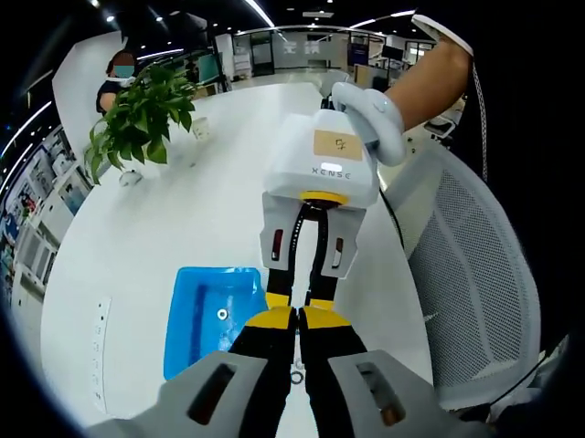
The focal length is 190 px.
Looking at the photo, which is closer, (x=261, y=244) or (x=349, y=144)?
(x=349, y=144)

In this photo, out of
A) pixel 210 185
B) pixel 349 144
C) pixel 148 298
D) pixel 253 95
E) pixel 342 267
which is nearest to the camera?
pixel 349 144

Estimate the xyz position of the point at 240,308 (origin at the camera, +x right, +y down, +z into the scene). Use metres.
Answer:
(-0.078, 0.125, 0.242)

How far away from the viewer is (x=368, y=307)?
0.238 metres

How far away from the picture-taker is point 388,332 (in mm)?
210

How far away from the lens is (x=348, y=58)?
12.949 feet

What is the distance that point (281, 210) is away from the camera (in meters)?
0.155

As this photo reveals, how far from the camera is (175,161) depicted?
0.534m

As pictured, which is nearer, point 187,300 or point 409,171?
point 187,300

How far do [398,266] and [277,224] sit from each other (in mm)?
227

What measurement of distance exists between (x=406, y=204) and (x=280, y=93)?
1.068 metres

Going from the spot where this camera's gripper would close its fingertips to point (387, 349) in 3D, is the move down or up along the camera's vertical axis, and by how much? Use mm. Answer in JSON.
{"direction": "down", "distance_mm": 115}

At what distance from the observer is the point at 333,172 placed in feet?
0.290

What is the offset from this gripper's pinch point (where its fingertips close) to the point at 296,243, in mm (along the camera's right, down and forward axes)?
(-4, -39, 48)

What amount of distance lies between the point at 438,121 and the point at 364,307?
7.192 ft

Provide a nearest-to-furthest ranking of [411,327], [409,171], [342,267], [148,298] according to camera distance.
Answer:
1. [342,267]
2. [411,327]
3. [148,298]
4. [409,171]

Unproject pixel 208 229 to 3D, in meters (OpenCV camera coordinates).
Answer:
(-0.167, 0.019, 0.341)

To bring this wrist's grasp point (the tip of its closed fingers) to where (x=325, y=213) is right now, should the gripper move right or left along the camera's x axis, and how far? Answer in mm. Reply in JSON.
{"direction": "right", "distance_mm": 20}

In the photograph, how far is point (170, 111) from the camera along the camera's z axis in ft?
1.183

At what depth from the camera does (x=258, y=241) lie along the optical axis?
0.320m

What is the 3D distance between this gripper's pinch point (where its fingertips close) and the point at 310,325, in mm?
33

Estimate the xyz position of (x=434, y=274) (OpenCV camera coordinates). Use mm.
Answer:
(243, 96, 267)

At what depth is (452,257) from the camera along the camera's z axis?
0.240m

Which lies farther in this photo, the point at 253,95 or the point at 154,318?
the point at 253,95

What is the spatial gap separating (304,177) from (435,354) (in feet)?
1.120

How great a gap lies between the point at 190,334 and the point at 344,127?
0.975 feet

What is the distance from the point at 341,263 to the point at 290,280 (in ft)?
0.149
